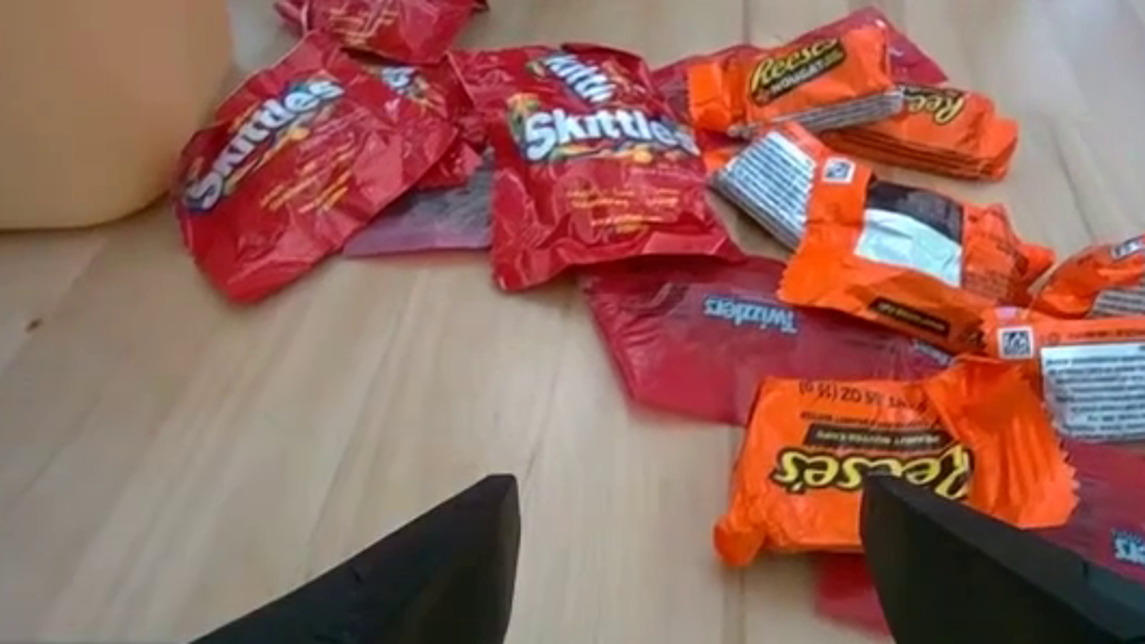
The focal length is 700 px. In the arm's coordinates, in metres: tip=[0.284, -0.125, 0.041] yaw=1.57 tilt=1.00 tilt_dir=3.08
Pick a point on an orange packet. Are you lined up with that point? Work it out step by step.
Orange packet: at (953, 431)
Going straight down, the gripper lands at: (656, 622)
Offset right in the image: about 0.065 m
Offset up in the image: about 0.037 m
Image right, in the arm's axes = (cos(yaw), sin(yaw)) = (cos(1.57), sin(1.57)) = (0.001, 1.000)
Image up, in the arm's axes = (-sin(yaw), cos(yaw)) = (-1.000, 0.001)
Move = offset right * image right + offset up * image up = 0.065 * (0.001, 1.000) + 0.037 * (-1.000, 0.001) = (-0.037, 0.065) m
Goal = tip + move = (0.284, -0.125) + (-0.037, 0.065) = (0.247, -0.060) m
Length of the move = sqrt((-0.037)^2 + 0.065^2) = 0.075 m
Lined up (within 0.02 m)? 0.075 >= 0.02, so no
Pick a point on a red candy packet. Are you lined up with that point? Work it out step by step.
Red candy packet: at (703, 333)
Going straight down, the gripper lands at: (656, 622)
Offset right in the image: about 0.012 m
Offset up in the image: about 0.074 m
Image right, in the arm's axes = (cos(yaw), sin(yaw)) = (cos(1.57), sin(1.57)) = (0.001, 1.000)
Image up, in the arm's axes = (-sin(yaw), cos(yaw)) = (-1.000, 0.001)
Move = offset right * image right + offset up * image up = 0.012 * (0.001, 1.000) + 0.074 * (-1.000, 0.001) = (-0.074, 0.012) m
Goal = tip + move = (0.284, -0.125) + (-0.074, 0.012) = (0.210, -0.113) m
Length of the move = sqrt((-0.074)^2 + 0.012^2) = 0.075 m
Lined up (within 0.02 m)? 0.075 >= 0.02, so no
